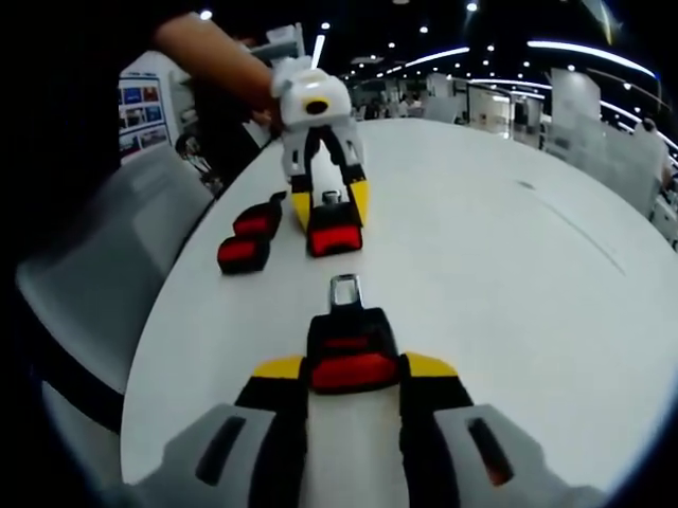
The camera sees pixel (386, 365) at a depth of 0.102 m.
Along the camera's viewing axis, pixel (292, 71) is 0.171 m out.
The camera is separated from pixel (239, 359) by 0.137 m.
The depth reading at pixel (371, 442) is 0.088 m.
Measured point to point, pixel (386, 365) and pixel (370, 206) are 0.225 m apart.
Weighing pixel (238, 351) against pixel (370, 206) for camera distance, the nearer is pixel (238, 351).
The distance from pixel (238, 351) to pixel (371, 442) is 0.112 m.
